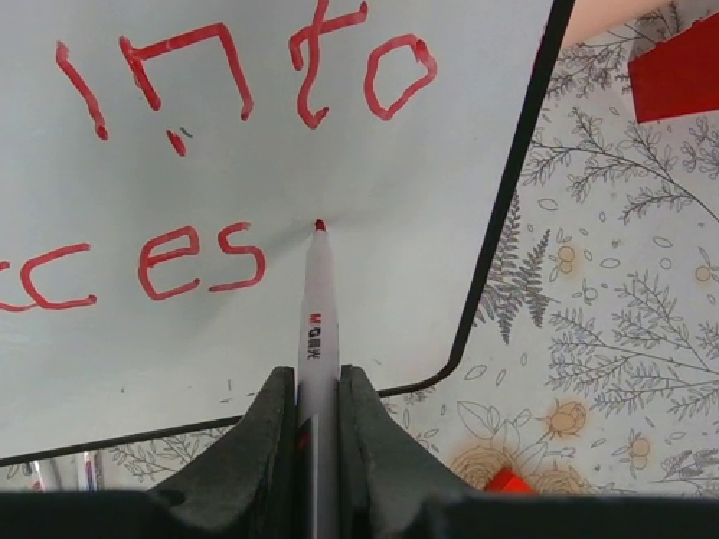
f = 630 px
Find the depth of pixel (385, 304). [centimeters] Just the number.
23.1
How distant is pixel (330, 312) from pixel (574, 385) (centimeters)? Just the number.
20.6
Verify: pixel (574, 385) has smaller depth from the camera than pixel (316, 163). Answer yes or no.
no
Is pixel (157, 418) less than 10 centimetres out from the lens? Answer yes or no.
no
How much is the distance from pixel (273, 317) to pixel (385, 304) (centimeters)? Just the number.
4.2
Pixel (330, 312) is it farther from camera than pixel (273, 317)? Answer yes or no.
no
